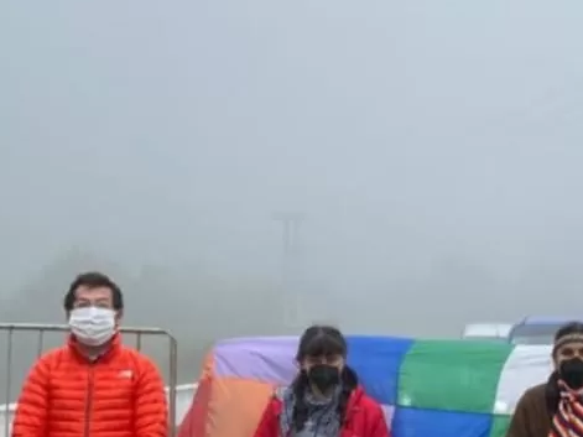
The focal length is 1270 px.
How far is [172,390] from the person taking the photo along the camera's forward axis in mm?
6933

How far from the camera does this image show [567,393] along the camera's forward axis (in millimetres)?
5140

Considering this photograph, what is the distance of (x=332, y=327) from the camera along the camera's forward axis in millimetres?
5782

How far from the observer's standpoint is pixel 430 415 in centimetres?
603

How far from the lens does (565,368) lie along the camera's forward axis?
5.14 m

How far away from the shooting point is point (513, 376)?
19.7 feet

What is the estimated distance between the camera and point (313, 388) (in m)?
5.76

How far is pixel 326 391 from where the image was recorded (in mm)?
5759

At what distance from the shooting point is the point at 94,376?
221 inches

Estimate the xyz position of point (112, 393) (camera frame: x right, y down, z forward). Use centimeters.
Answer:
(-77, 76, 560)

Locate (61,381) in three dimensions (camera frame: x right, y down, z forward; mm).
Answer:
(-979, 704, 5604)
